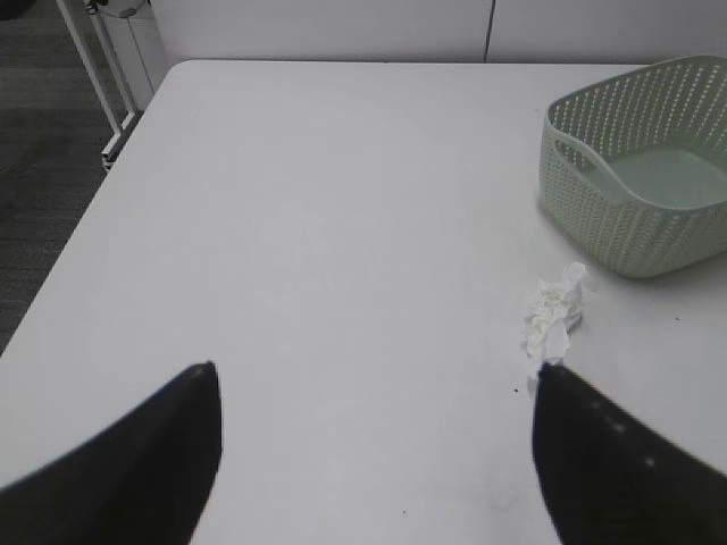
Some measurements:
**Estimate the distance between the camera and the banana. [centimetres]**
not in frame

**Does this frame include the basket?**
yes

